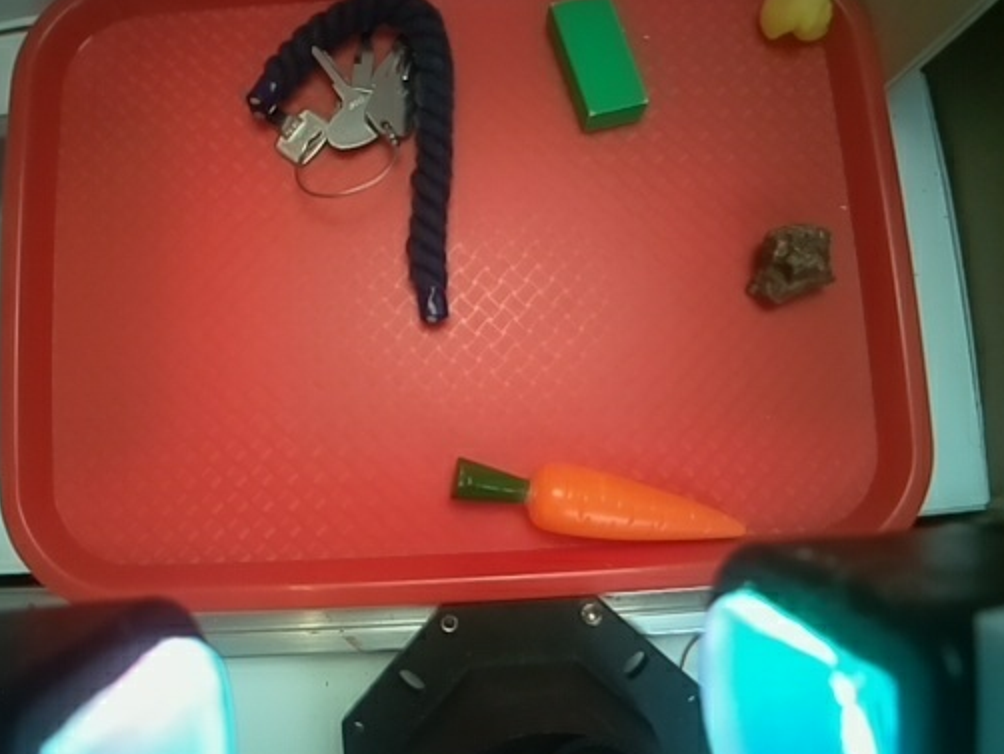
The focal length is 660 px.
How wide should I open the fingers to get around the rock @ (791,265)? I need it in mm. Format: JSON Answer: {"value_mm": 35}
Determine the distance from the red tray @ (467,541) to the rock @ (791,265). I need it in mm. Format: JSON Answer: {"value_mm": 192}
